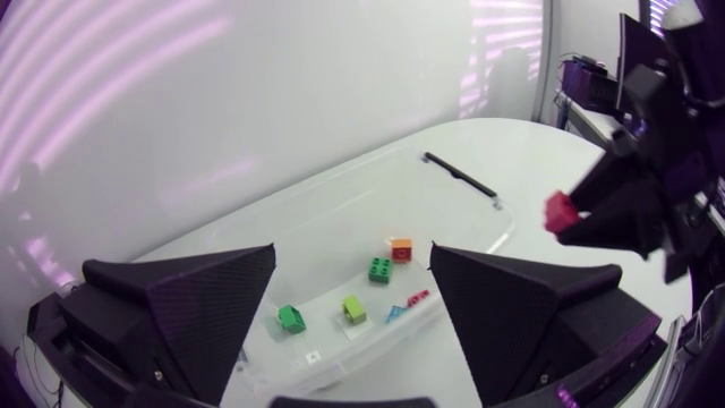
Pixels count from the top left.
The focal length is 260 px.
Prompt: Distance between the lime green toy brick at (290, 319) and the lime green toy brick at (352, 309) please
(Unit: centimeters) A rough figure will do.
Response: Roughly 8 cm in a straight line.

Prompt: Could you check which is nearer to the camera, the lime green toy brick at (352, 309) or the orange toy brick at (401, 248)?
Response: Closer: the lime green toy brick

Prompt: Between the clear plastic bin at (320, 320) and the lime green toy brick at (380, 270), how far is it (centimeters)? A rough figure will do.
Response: ~12 cm

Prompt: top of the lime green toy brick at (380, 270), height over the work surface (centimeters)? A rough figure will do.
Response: It reaches 3 cm.

